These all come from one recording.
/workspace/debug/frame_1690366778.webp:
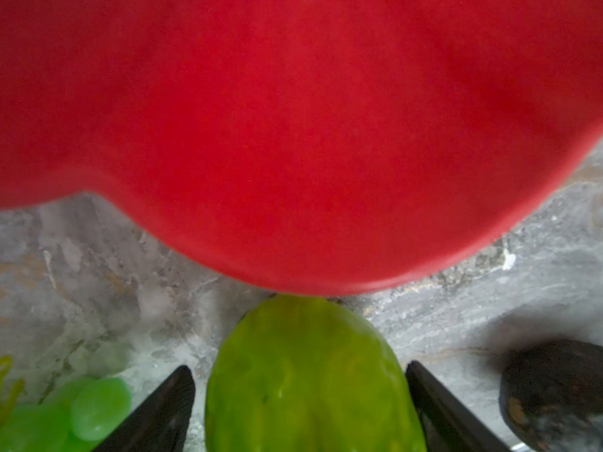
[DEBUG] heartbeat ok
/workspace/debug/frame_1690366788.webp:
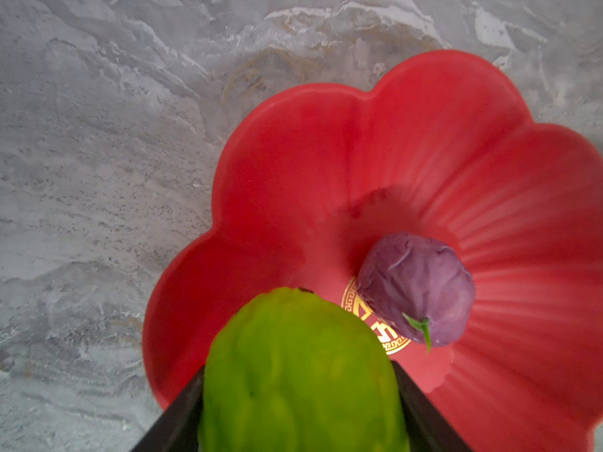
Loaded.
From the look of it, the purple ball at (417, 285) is 11.7 cm from the camera.
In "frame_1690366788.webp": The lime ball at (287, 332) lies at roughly 7.2 cm from the camera.
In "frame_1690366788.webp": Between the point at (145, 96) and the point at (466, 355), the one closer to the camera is the point at (145, 96).
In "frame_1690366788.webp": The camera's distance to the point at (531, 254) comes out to 16.1 cm.
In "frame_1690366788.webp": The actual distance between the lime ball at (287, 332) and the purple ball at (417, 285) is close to 7.3 cm.
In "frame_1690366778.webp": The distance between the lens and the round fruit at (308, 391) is 6.7 cm.
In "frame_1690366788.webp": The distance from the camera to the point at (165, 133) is 14.8 cm.
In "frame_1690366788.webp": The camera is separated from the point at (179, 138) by 14.9 cm.
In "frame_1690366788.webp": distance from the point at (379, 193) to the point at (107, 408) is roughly 20.5 cm
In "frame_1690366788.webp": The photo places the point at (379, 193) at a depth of 16.4 cm.
